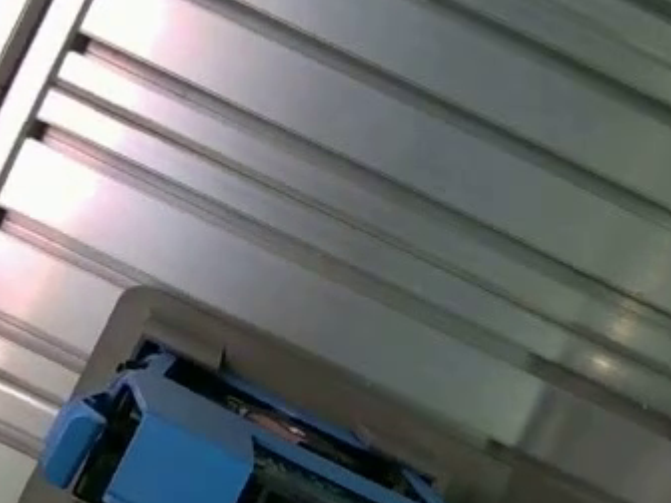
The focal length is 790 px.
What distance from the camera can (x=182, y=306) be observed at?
1.043ft

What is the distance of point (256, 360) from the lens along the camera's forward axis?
1.052 ft

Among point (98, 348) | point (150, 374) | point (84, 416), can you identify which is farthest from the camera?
point (98, 348)

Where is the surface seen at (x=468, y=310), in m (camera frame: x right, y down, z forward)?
(0.054, 0.025, 0.336)

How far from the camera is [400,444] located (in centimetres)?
32.4

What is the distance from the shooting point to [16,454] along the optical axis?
312 millimetres

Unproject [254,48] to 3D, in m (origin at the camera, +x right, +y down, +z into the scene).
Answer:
(-0.034, -0.084, 0.328)

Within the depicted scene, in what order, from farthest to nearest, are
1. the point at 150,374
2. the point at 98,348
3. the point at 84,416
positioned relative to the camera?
the point at 98,348
the point at 150,374
the point at 84,416

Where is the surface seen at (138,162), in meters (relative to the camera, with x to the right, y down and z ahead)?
(-0.082, -0.037, 0.322)

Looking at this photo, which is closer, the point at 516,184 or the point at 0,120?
the point at 0,120

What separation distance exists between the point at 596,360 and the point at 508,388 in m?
0.039

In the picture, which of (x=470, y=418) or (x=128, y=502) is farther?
(x=470, y=418)

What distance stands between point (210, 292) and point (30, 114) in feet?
0.344

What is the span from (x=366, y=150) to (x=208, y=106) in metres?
0.068

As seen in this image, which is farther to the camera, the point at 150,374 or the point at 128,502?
the point at 150,374

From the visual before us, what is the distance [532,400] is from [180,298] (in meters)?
0.152

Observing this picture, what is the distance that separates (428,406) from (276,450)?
0.456ft

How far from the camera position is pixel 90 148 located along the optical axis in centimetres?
32.1

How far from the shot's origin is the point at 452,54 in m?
0.337

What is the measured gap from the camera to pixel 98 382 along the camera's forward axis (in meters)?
0.311

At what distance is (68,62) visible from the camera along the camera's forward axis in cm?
31.9

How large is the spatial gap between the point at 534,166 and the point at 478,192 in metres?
0.026

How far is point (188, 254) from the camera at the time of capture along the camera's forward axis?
1.058ft
